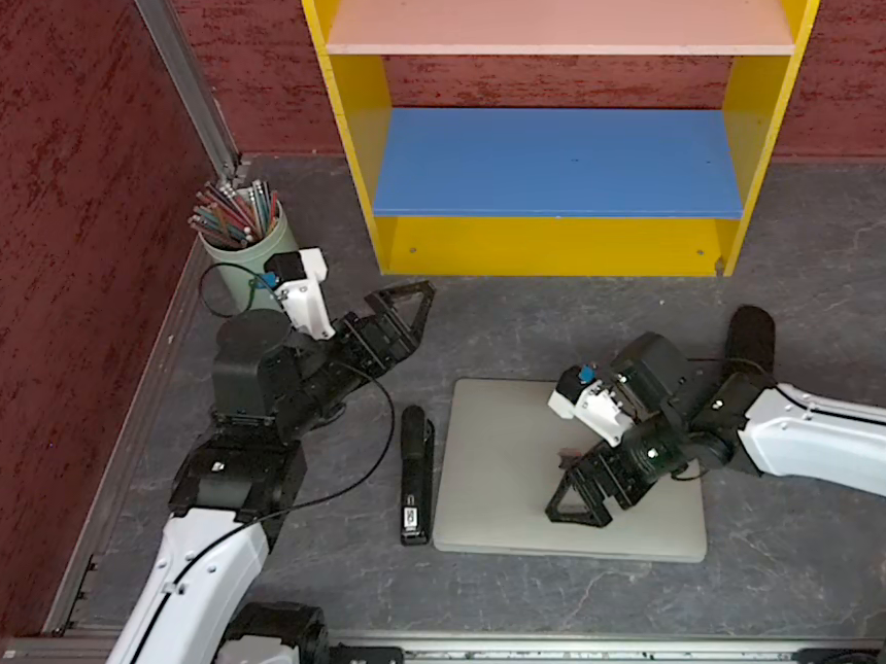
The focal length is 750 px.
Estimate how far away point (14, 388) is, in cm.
78.0
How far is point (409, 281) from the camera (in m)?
1.079
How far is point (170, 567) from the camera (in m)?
0.502
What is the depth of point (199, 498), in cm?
54.7
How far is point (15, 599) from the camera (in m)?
0.791
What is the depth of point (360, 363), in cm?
68.5
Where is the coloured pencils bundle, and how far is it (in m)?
(237, 215), 0.985 m
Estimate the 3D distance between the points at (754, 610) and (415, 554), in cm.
37.8
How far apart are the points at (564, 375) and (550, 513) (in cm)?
14.3
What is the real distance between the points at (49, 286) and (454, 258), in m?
0.491
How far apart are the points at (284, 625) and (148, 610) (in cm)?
21.2
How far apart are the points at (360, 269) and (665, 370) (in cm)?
55.1
